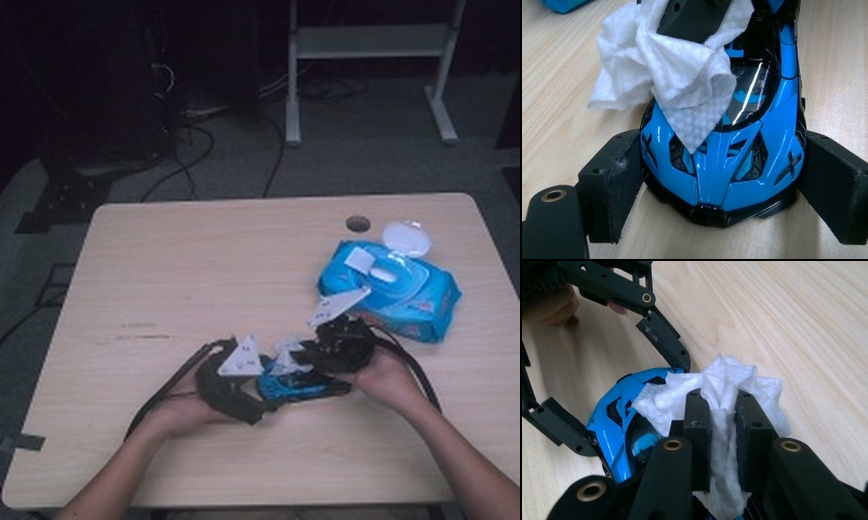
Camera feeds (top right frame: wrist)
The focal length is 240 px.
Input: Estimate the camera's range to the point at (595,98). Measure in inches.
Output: Around 4.3in
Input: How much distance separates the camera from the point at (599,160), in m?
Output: Around 0.070m
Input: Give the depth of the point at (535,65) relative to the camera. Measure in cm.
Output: Around 16.2cm
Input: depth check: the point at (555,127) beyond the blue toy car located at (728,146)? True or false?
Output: True
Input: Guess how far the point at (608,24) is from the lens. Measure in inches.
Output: Around 3.7in
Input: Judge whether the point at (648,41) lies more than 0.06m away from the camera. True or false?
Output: True
